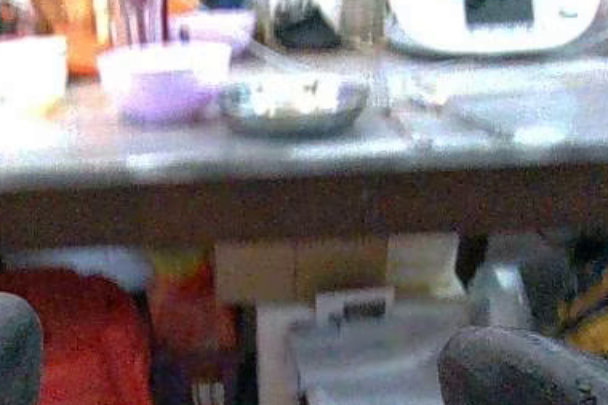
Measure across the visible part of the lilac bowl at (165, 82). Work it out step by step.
Actual span ≈ 12.6 cm
Endpoints: (103, 85), (225, 80)
Span in pixels = √((225 − 103)² + (85 − 80)²) = 122 px
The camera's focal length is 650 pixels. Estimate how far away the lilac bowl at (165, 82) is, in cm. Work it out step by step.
Depth = focal length × actual span / span in pixels = 650 × 12.6 / 122 = 67.1 cm
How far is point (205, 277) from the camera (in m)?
1.21
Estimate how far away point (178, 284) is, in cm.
121.7
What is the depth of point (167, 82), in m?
0.63
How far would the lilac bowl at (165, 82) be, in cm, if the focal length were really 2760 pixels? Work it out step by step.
Depth = focal length × actual span / span in pixels = 2760 × 12.6 / 122 = 285.0 cm
